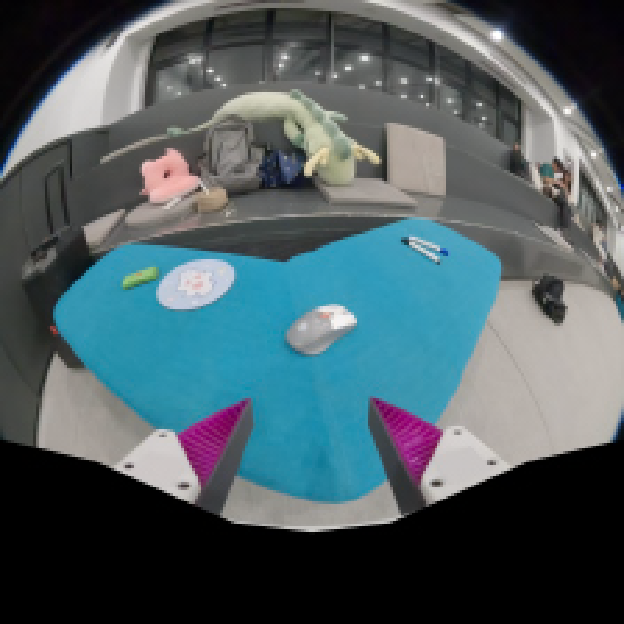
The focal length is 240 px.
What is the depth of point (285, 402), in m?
0.325
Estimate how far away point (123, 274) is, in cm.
55.5
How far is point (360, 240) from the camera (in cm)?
71.3
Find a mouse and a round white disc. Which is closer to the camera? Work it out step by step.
Mouse: at (321, 330), depth ≈ 38.6 cm
Round white disc: at (196, 282), depth ≈ 52.3 cm
Depths: 38.6 < 52.3
Closer to the camera: mouse
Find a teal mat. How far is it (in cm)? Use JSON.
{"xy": [266, 377], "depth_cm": 35.4}
